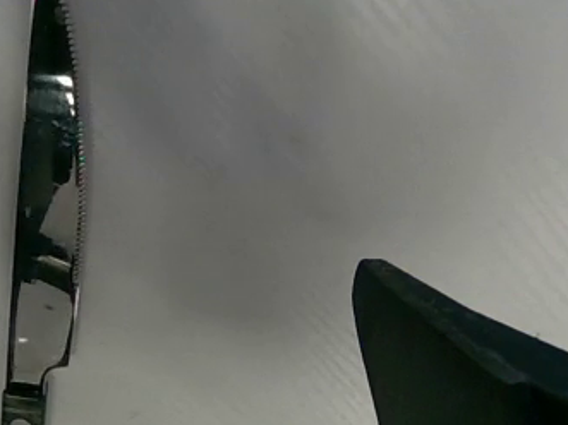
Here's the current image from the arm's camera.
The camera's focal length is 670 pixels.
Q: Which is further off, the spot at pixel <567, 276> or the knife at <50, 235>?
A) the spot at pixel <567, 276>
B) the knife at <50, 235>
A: A
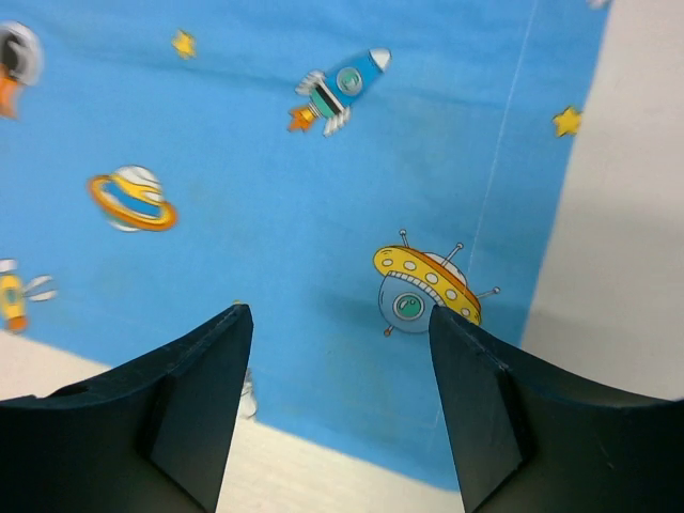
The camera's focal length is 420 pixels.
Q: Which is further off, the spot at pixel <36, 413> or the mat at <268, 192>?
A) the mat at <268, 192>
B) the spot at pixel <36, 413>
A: A
